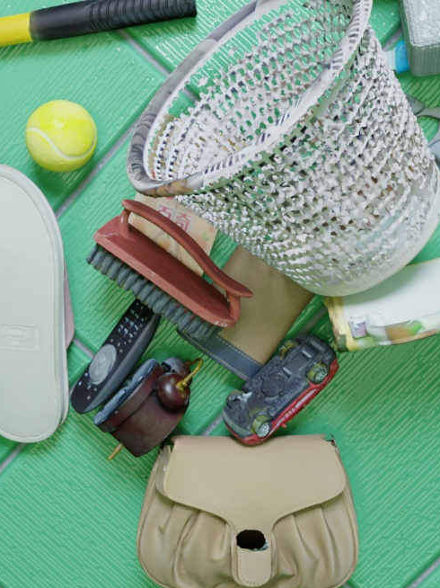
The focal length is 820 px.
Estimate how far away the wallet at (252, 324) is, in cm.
77.3
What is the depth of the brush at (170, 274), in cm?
72.9
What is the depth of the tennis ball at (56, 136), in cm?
75.3
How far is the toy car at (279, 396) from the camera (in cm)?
75.8
